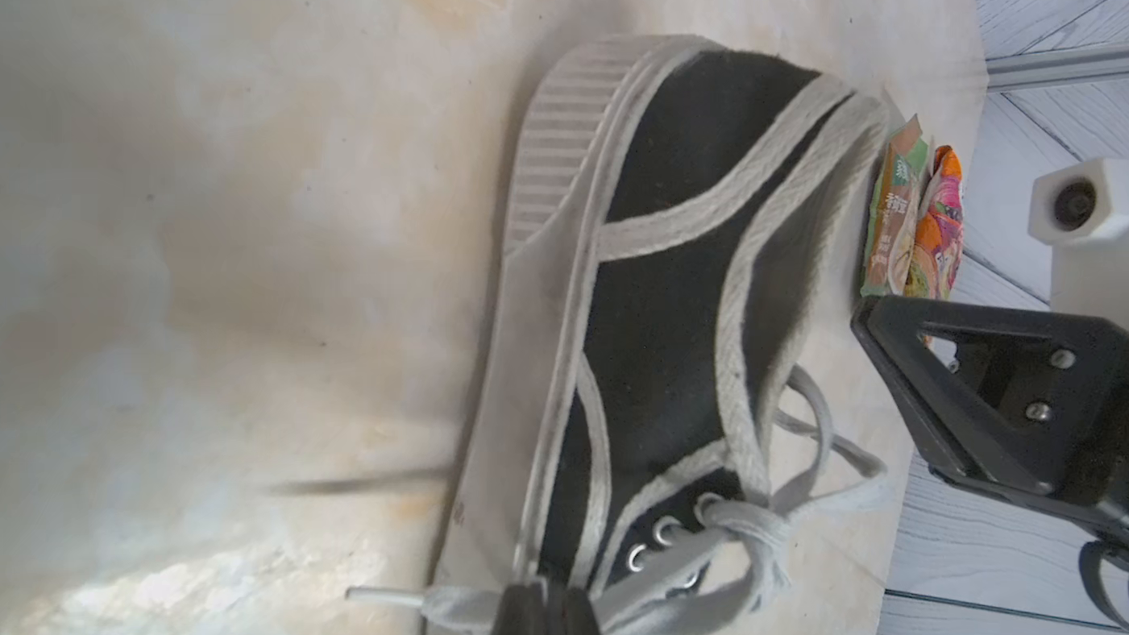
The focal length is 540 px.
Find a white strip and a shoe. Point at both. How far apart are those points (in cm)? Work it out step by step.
White strip: at (647, 233), depth ≈ 12.8 cm
Shoe: at (695, 155), depth ≈ 12.9 cm
Difference in the image plane ≈ 2.1 cm
Depth difference = 12.9 - 12.8 = 0.1 cm
Total distance = √(difference in the image plane² + depth difference²) = √(2.1² + 0.1²) = 2.1 cm
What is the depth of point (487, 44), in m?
0.147
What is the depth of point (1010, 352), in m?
0.210
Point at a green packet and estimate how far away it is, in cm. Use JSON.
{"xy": [899, 186], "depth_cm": 40.5}
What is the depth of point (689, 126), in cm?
12.9
